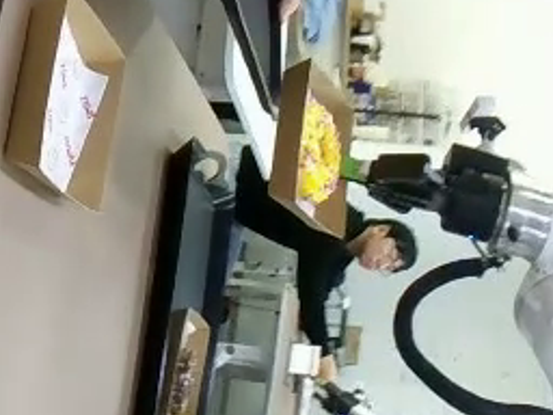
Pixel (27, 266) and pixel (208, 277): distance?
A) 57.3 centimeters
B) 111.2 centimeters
A

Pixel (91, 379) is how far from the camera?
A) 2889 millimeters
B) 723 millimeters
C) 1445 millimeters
B

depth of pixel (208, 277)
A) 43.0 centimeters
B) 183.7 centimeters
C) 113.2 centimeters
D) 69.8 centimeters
C

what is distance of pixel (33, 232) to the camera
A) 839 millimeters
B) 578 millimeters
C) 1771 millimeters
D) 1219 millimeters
B

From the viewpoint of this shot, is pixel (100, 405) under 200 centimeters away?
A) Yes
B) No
A

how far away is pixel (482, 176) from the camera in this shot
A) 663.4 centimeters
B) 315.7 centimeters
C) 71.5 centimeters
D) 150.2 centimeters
C

